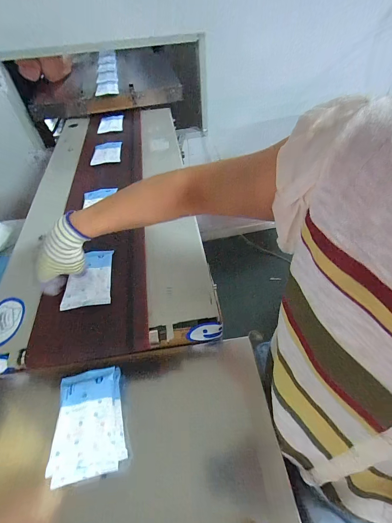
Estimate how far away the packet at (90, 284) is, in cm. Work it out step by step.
Edges: (86, 252), (86, 306)
Actual size ≈ 10.4 cm
Apparent size = 306 − 252 = 54 px
Focal length ≈ 270 px
Distance from the camera = focal length × actual size / apparent size = 270 × 10.4 / 54 = 52.0 cm
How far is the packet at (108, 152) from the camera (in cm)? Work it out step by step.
Edges: (90, 165), (121, 141)
Actual size ≈ 12.4 cm
Apparent size = √((121 − 90)² + (165 − 141)²) = 39 px
Distance from the camera = focal length × actual size / apparent size = 270 × 12.4 / 39 = 85.8 cm
